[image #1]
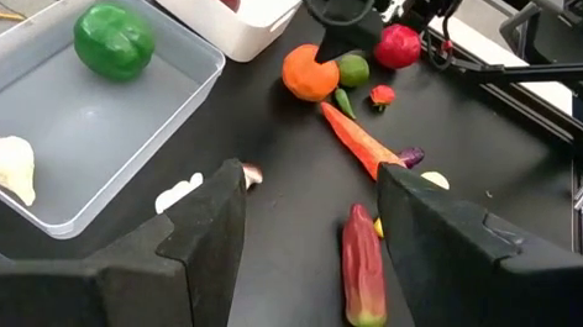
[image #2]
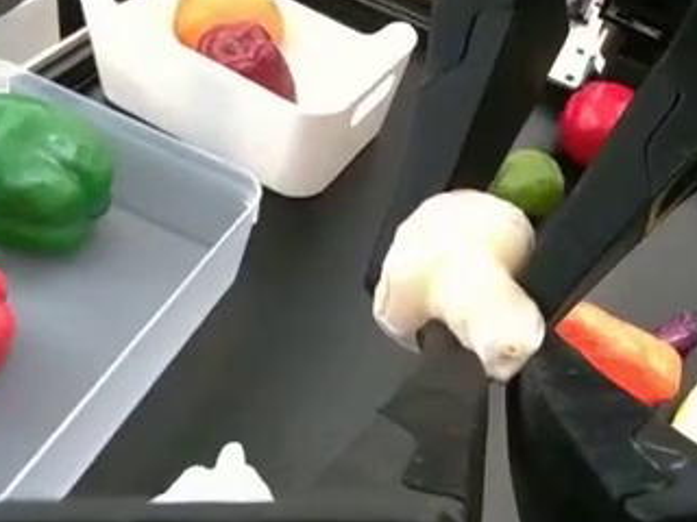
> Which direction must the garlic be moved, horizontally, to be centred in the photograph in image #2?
left
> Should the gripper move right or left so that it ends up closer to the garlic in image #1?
left
